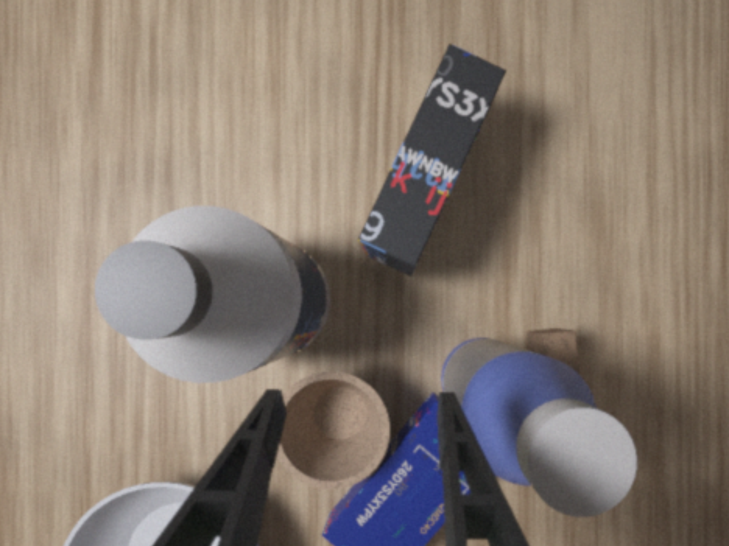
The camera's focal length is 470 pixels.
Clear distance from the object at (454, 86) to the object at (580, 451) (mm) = 50
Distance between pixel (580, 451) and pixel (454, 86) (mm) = 169
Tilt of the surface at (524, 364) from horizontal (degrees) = 72
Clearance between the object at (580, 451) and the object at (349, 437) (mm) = 32
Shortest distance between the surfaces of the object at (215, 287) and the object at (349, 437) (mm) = 14
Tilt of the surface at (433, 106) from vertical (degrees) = 90
